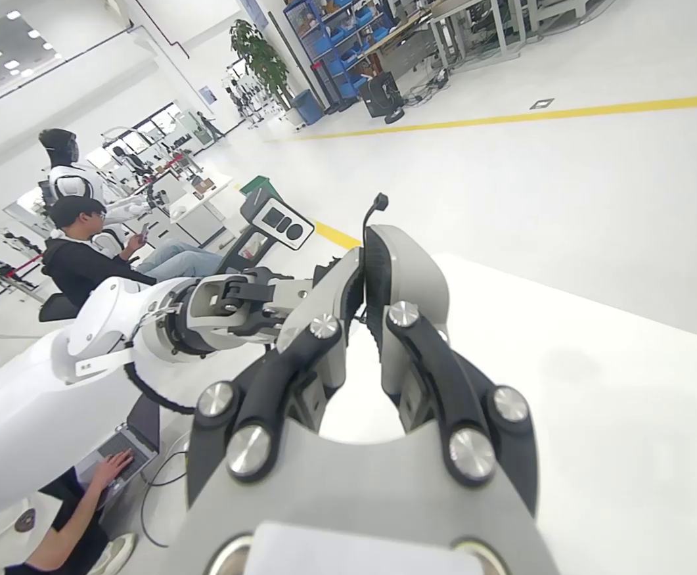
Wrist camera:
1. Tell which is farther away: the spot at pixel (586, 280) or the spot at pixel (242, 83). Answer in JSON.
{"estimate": "spot at pixel (242, 83)"}
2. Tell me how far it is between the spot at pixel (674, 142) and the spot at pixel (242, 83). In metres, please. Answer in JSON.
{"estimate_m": 6.17}
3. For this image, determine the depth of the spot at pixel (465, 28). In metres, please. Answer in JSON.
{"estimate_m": 3.18}
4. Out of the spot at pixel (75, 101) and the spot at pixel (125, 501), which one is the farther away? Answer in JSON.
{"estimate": "spot at pixel (75, 101)"}
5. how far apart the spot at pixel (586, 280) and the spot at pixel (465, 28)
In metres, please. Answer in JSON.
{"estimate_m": 3.91}
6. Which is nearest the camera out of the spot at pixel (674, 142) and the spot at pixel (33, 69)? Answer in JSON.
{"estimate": "spot at pixel (674, 142)"}
